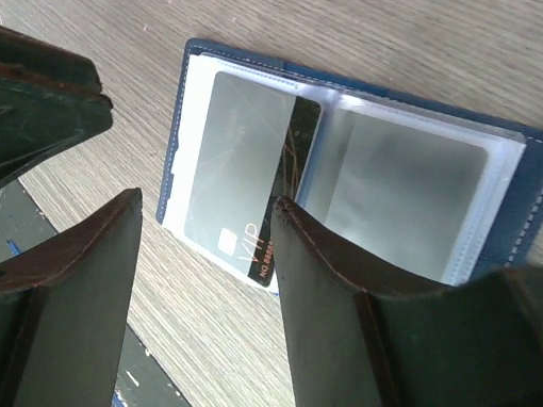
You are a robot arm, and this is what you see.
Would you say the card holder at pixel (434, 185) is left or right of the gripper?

right

